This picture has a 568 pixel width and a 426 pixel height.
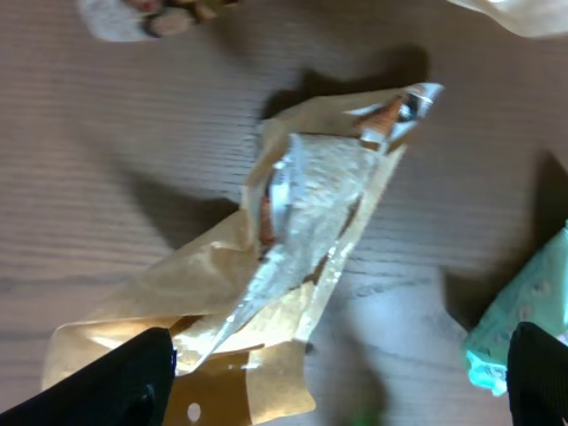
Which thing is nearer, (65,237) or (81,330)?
(81,330)

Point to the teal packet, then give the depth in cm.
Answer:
(556,297), 18.9 cm

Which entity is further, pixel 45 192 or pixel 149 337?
pixel 45 192

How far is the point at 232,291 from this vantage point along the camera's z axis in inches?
7.20

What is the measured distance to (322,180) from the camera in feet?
0.515

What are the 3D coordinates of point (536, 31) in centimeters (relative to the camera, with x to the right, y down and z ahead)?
(9.6, -6.9, 13.7)

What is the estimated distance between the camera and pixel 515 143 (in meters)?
0.198

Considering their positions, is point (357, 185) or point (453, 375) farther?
point (453, 375)

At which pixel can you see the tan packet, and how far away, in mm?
(291, 225), 157 mm

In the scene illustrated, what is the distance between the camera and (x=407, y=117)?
0.189 metres

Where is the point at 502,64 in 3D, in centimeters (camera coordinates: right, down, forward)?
(10.9, -7.4, 18.3)

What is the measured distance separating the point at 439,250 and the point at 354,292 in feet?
0.193

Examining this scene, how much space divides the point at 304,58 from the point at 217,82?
0.147 feet

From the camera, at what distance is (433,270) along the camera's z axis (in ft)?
0.760

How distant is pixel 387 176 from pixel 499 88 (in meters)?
0.072

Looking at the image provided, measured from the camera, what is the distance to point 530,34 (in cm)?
13.9

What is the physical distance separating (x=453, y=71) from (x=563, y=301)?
13.1 centimetres

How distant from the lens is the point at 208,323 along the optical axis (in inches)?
6.81

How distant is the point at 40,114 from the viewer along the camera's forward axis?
0.205m
